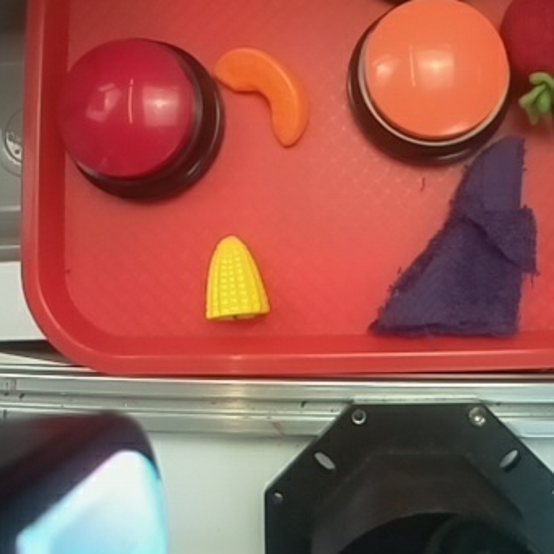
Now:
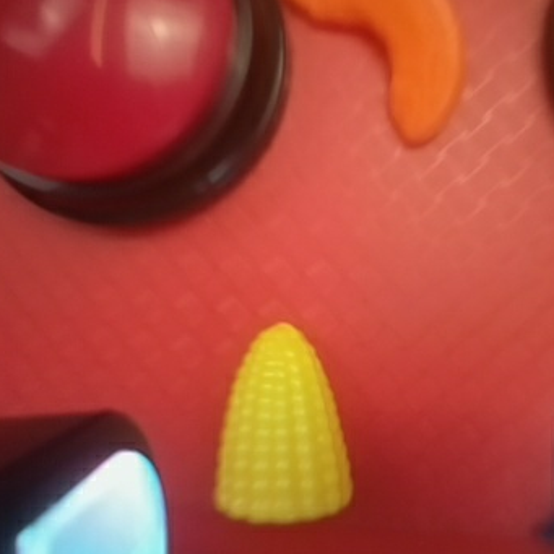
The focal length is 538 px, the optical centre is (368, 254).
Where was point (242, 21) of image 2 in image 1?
[196, 99]
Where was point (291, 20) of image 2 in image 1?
[223, 91]
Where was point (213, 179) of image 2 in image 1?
[191, 172]
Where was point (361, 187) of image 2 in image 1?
[263, 169]
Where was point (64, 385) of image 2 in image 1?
[126, 282]
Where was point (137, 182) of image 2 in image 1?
[156, 176]
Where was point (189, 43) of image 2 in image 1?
[173, 108]
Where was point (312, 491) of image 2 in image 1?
[246, 302]
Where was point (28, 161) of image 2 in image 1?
[107, 170]
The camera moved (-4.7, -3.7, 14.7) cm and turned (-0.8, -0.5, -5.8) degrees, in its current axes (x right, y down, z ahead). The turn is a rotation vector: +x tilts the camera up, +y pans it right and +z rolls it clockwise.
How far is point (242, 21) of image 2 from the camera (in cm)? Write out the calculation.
Same point in image 1: (196, 99)
Lens distortion: small
Corrected for the turn = (196, 99) rotated by (0.8, 0.5, 5.8) degrees = (217, 75)
Shift in y = 75 - 21 = 54 px
Pixels from centre = 75 - 254 = -179 px
Depth = (focal length * move down - pixels from centre * move ahead) / shift = (538 * (-3.7) - (-179) * 14.7) / 54 = (-1990.6 - (-2631.3)) / 54 = 640.7 / 54 = 11.9 cm
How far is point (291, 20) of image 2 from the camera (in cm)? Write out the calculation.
Same point in image 1: (223, 91)
Lens distortion: small
Corrected for the turn = (223, 91) rotated by (0.8, 0.5, 5.8) degrees = (245, 69)
Shift in y = 69 - 20 = 49 px
Pixels from centre = 69 - 254 = -185 px
Depth = (focal length * move down - pixels from centre * move ahead) / shift = (538 * (-3.7) - (-185) * 14.7) / 49 = (-1990.6 - (-2719.5)) / 49 = 728.9 / 49 = 14.9 cm
